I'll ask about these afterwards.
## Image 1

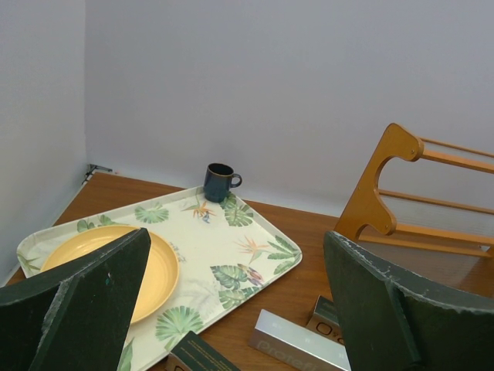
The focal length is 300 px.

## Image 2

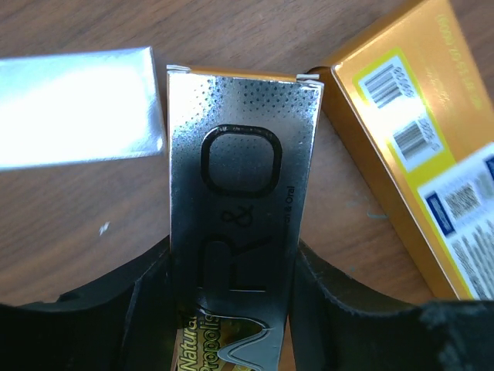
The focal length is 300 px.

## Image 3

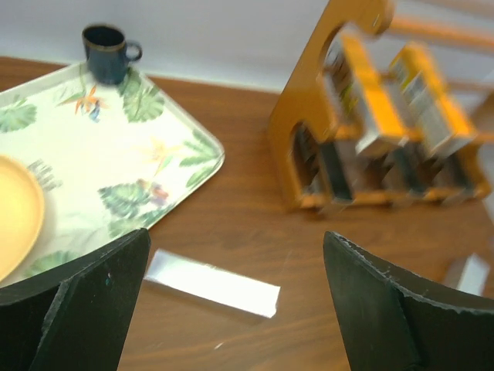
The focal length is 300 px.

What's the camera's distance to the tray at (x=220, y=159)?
50.7 cm
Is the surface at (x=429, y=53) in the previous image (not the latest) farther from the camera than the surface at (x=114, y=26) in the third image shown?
no
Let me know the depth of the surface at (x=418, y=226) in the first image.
58.5 cm
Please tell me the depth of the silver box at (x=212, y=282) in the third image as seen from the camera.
37.9 cm
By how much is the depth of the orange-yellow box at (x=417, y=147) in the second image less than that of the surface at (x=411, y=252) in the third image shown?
42.8 cm
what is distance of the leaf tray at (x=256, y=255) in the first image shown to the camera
61.2 cm
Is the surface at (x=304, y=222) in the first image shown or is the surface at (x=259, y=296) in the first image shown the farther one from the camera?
the surface at (x=304, y=222) in the first image shown
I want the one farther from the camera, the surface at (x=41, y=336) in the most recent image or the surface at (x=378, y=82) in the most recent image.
the surface at (x=378, y=82) in the most recent image
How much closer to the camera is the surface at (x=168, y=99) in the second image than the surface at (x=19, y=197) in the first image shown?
40.5 cm
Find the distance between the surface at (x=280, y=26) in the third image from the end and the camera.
60.9 cm
